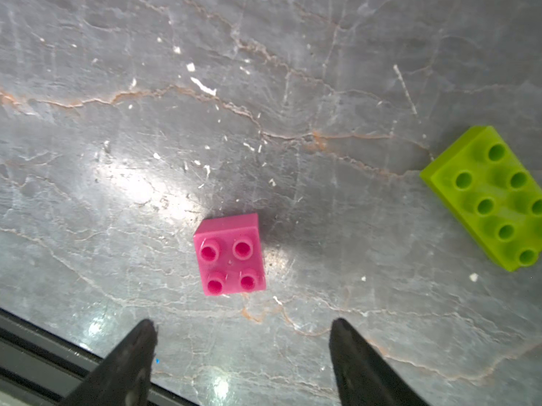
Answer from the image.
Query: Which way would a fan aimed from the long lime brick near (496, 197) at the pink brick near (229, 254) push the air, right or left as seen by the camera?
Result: left
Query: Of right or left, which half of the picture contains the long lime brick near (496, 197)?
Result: right
